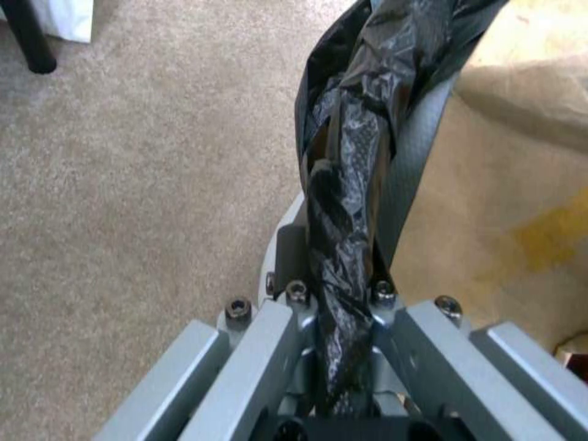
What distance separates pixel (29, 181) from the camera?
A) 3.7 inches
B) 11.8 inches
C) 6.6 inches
B
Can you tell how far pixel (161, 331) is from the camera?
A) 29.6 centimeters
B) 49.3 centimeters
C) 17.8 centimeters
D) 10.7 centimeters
A
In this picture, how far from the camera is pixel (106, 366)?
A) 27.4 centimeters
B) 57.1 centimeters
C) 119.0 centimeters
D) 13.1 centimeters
A
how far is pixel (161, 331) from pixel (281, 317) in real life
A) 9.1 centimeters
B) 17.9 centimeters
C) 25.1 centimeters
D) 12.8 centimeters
C
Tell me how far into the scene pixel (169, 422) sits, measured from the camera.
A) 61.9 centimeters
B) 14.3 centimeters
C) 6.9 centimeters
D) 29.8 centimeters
C
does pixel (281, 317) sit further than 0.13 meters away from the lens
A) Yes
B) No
B
